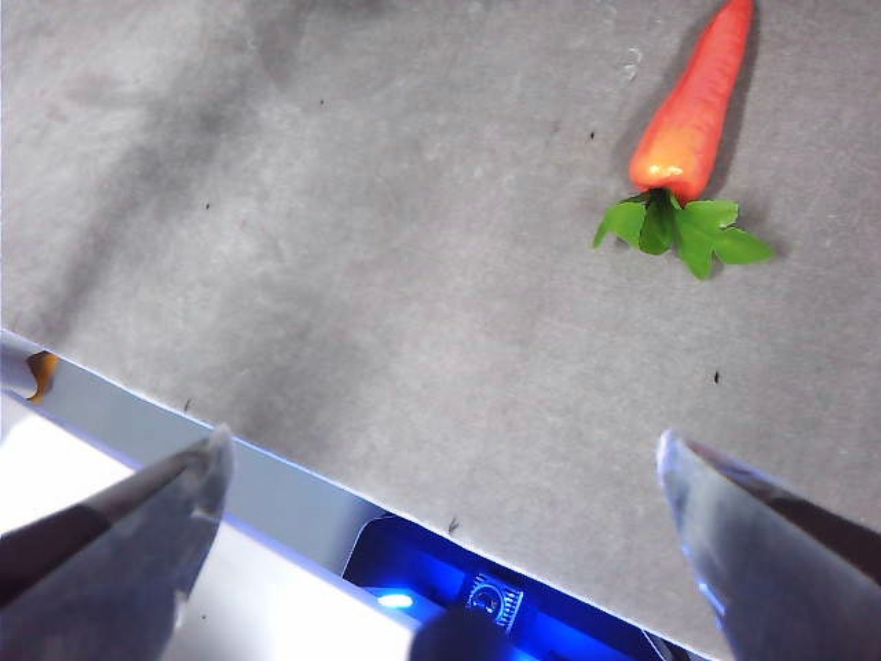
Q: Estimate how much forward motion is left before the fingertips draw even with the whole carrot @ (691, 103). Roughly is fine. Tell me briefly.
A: 24 centimeters.
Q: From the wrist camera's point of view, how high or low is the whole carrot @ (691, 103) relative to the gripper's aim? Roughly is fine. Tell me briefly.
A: Target offset 6 centimeters up.
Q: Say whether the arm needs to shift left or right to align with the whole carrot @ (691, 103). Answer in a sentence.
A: Pretty sure it's right.
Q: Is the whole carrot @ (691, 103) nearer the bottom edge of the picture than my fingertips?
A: No.
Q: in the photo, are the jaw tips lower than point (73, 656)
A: No.
